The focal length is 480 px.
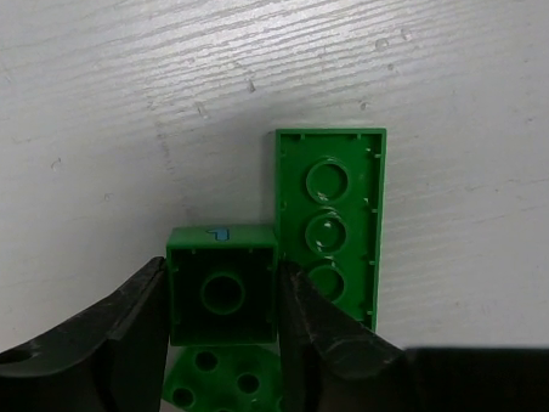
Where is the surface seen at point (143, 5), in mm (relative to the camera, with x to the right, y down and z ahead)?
(-40, -61, 143)

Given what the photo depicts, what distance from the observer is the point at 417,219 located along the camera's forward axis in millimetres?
161

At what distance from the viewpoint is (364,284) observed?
0.512 feet

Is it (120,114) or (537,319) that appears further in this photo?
(537,319)

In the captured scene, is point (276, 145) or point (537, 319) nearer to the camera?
point (276, 145)

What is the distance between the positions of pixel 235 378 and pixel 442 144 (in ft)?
0.338

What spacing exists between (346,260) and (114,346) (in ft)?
0.297

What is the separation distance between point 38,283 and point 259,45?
0.110 metres

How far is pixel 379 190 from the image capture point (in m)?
0.148

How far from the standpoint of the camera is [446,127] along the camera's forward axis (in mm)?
155

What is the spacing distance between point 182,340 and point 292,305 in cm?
5.0

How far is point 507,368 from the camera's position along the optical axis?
34 millimetres

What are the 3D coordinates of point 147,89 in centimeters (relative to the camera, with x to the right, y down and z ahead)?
(-4.0, -3.7, 14.8)

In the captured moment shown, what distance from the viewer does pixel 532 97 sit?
6.07 inches

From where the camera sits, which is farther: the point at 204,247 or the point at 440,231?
the point at 440,231

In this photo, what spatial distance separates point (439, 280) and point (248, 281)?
6.9 cm

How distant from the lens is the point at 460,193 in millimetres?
160

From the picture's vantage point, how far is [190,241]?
0.443 ft

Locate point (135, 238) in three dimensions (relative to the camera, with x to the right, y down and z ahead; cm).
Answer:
(-4.7, 1.1, 15.8)

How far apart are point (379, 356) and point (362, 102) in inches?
3.76

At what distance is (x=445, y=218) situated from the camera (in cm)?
16.1
